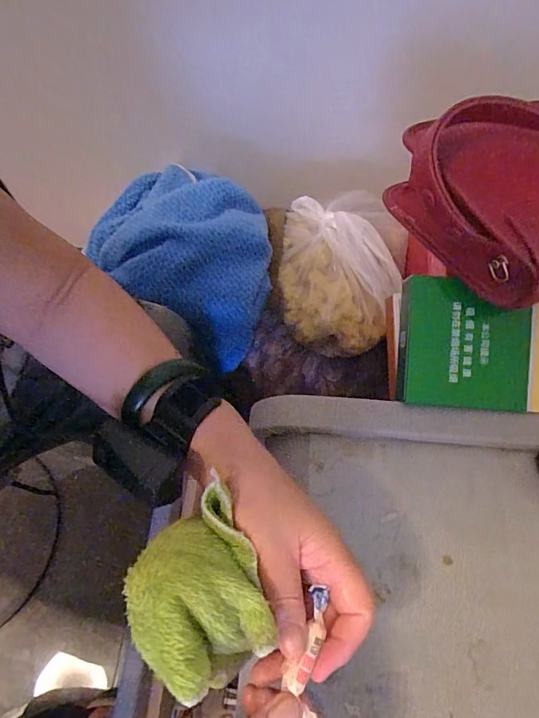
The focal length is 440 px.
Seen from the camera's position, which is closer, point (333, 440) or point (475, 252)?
point (475, 252)

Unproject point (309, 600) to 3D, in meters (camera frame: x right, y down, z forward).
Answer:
(0.024, 0.145, 0.261)

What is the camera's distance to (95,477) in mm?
806

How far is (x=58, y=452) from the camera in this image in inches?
31.51

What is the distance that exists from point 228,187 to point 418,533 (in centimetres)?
46.3

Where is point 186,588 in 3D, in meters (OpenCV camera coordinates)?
(-0.043, 0.120, 0.227)

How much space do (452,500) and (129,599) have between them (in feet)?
0.832

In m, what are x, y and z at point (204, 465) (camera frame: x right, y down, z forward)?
(-0.046, 0.074, 0.304)

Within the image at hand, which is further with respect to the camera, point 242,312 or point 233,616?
point 242,312

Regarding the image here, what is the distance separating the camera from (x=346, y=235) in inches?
21.43

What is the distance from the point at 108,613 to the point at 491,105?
875 millimetres

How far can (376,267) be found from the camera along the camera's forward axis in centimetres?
52.1

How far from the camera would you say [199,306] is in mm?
531

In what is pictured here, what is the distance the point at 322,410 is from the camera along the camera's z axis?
1.234ft

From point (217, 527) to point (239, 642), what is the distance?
2.39 inches

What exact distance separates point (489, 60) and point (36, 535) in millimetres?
947

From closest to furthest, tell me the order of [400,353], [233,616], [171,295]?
[233,616] → [400,353] → [171,295]

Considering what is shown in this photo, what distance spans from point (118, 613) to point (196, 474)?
1.975 ft

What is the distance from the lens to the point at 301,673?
0.780 ft

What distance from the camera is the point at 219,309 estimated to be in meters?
0.536

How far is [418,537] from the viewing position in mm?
342

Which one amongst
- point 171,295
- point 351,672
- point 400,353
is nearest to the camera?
point 351,672

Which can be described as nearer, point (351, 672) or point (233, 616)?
point (233, 616)
